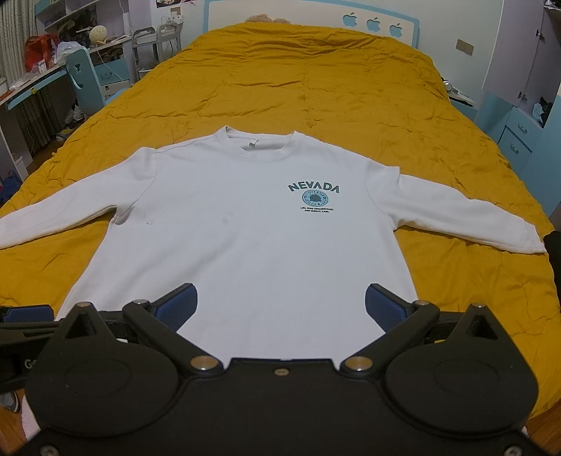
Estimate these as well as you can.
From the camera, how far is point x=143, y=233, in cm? about 36.7 centimetres
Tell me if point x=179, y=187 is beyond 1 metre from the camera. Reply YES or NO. NO
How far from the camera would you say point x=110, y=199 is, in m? about 0.400 metres
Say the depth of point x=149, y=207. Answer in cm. about 40.3 centimetres
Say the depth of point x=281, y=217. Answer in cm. about 41.7 centimetres
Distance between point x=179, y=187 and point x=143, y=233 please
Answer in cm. about 11.7 centimetres
